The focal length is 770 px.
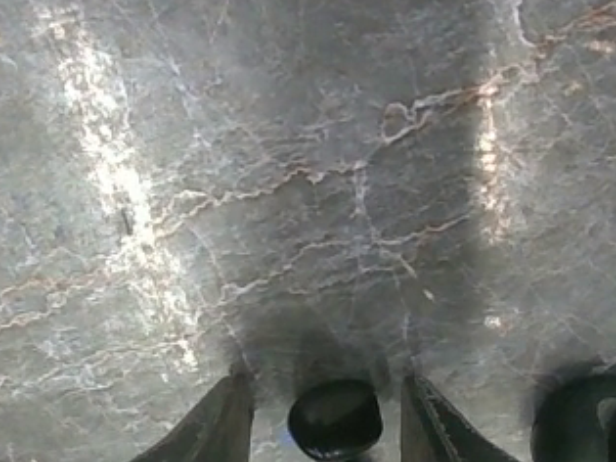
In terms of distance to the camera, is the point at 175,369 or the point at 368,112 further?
the point at 175,369

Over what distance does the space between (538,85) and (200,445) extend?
77 mm

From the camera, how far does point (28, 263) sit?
142mm

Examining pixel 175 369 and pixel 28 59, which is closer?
pixel 28 59

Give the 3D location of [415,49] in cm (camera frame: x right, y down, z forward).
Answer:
(1.7, -2.9, 12.3)

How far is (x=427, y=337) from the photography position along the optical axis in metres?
0.144

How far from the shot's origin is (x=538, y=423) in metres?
0.145

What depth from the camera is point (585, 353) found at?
14.4 cm

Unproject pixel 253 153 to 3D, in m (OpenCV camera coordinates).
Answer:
(-0.009, -0.013, 0.132)

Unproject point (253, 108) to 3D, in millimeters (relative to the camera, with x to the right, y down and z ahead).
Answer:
(-9, -20, 128)

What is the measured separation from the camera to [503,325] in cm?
14.2

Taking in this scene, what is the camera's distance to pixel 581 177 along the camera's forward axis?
130 mm

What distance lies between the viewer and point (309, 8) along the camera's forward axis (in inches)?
4.79

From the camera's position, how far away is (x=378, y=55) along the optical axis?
124 mm

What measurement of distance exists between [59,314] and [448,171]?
0.253 ft

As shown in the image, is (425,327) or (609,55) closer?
(609,55)

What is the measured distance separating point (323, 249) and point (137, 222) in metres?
0.033

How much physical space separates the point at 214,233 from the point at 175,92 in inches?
1.00

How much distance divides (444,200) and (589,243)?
0.090 feet

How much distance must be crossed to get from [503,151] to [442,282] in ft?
0.086

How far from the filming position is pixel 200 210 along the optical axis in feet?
0.446
